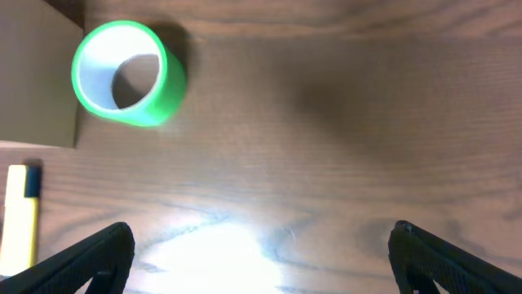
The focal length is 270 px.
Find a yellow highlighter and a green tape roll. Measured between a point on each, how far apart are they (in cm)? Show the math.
Yellow highlighter: pixel (22, 189), depth ≈ 26.6 cm
Green tape roll: pixel (122, 40), depth ≈ 25.2 cm
Gap in the image plane ≈ 18.2 cm
Depth gap = 26.6 - 25.2 = 1.4 cm
Total distance = sqrt(gap in the image plane^2 + depth gap^2) = sqrt(18.2^2 + 1.4^2) = 18.3 cm
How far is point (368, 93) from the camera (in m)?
0.262
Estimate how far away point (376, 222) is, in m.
0.251
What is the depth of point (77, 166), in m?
0.276
